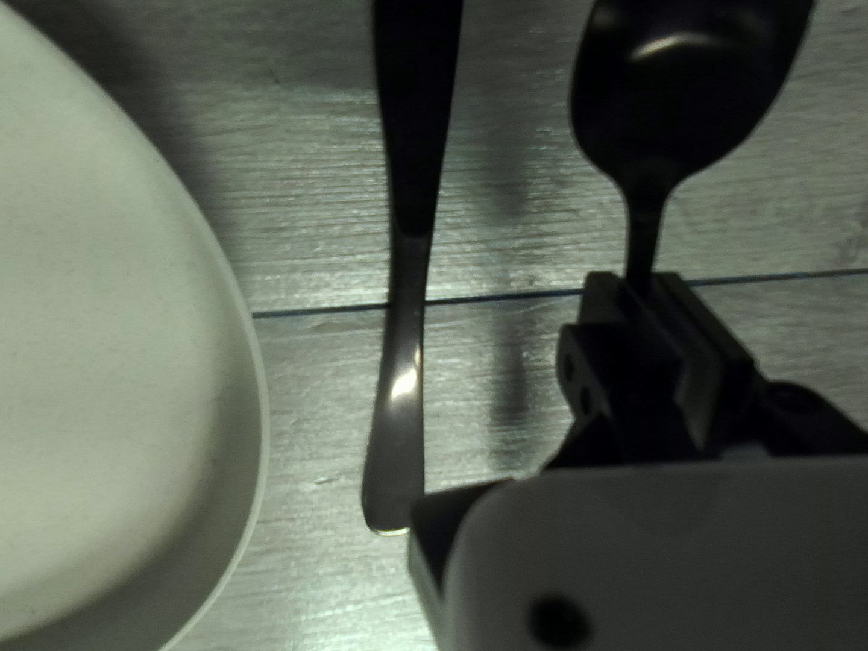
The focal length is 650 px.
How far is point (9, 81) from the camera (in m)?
0.15
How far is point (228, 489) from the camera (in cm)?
19.8
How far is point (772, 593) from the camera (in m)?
0.07
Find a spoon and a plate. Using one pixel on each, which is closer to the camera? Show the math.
Spoon: pixel (683, 59), depth: about 12.4 cm
Plate: pixel (36, 403), depth: about 18.7 cm
Depths: 12.4 < 18.7
Closer to the camera: spoon
